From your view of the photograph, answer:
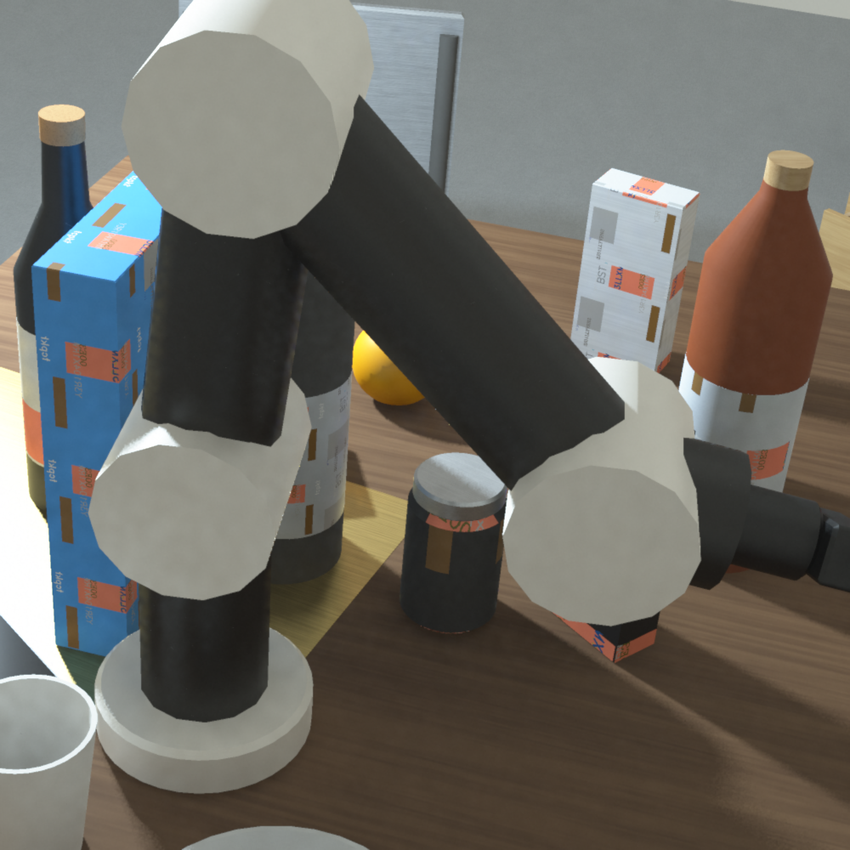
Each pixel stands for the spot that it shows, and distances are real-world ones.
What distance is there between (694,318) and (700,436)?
0.084 meters

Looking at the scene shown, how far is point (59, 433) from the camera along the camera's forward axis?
97.4 centimetres

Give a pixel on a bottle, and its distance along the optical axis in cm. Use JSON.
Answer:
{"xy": [759, 324], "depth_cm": 107.9}

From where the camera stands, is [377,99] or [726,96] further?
[726,96]

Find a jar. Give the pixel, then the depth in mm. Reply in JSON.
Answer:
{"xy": [453, 544], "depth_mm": 1061}

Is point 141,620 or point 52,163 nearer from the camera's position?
point 141,620

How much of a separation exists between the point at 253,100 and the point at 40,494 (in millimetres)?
535

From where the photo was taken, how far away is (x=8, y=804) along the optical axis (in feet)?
2.814

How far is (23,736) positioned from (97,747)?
0.082m

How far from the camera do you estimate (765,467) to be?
45.06 inches

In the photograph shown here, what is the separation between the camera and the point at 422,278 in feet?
2.599

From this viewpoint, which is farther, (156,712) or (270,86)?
(156,712)

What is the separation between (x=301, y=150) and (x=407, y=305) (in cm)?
9.8

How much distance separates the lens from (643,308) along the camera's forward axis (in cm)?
139.3

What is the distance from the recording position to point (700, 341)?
3.660ft

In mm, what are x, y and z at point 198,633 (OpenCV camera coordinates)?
(-131, 121, 931)

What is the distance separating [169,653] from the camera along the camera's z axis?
0.944 metres

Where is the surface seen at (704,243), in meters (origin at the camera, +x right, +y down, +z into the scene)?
(0.650, -0.423, 3.747)

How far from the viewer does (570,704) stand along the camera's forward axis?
105.8 cm
